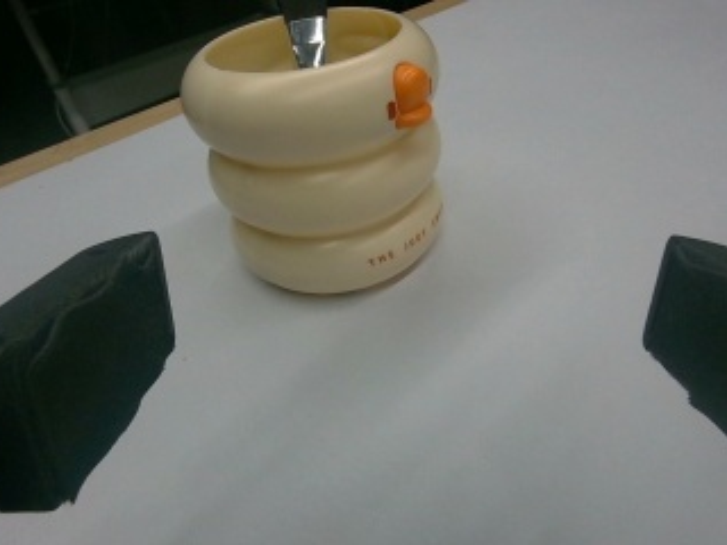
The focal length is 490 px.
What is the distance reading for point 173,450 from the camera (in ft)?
0.572

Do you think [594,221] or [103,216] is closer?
[594,221]

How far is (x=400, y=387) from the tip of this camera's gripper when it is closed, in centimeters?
8.2

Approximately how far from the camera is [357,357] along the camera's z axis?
0.643 ft

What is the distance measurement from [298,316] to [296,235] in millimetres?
40

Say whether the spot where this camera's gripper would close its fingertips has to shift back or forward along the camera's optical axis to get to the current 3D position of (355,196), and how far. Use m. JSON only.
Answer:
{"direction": "forward", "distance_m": 0.074}

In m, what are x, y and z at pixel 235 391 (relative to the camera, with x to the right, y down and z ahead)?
(-0.049, 0.046, 0.191)

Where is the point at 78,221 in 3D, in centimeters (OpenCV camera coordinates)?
(-17.4, -3.1, 30.4)

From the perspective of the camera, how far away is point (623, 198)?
0.827ft

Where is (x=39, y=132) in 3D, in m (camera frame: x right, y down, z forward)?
(-1.001, -0.433, 1.540)

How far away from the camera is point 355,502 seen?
15.2 cm

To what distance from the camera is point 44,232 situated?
29.8cm

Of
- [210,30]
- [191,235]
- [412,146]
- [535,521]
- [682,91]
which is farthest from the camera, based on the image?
[210,30]

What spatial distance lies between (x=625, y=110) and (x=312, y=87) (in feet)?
0.846

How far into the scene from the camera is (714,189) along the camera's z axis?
24.8 centimetres

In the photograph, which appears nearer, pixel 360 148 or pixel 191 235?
pixel 360 148

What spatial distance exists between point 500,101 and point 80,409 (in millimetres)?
356

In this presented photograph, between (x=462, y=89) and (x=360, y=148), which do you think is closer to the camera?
(x=360, y=148)

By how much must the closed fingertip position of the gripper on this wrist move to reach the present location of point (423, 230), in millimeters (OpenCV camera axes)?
(14, -20, 104)

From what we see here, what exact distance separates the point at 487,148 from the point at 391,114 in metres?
0.156

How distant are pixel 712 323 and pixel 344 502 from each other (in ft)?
0.389

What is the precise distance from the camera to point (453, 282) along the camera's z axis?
22.1 centimetres

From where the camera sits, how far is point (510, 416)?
0.167m

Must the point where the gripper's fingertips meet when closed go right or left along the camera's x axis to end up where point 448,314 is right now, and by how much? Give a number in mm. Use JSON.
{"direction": "right", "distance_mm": 23}

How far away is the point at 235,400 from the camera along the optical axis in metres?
0.187

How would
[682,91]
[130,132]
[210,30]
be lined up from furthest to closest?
[210,30] → [130,132] → [682,91]

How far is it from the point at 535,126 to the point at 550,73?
95mm
